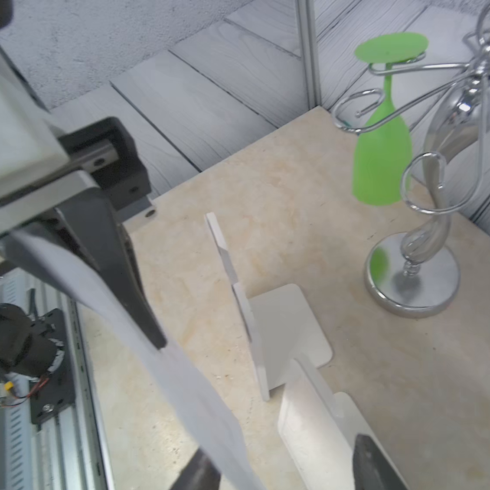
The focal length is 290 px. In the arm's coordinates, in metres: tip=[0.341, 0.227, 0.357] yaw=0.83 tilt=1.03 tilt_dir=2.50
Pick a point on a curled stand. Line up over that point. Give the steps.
Curled stand: at (411, 272)
Spot straight below the gripper: (331, 466)
Gap right in the image ≈ 0.143 m
Gap up in the image ≈ 0.246 m
Image right, in the arm's axes = (cos(yaw), sin(yaw)) = (cos(0.83), sin(0.83)) = (0.675, 0.738)
Image up, in the arm's axes = (-sin(yaw), cos(yaw)) = (-0.738, 0.675)
Move = gap right × image right + gap up × image up = 0.143 × (0.675, 0.738) + 0.246 × (-0.738, 0.675) = (-0.085, 0.272) m
Goal = tip + move = (0.341, 0.227) + (-0.085, 0.272) = (0.256, 0.499) m
Length of the move = √((-0.085)² + 0.272²) = 0.285 m
Lined up before moving (within 0.02 m)? 0.285 ≥ 0.02, so no
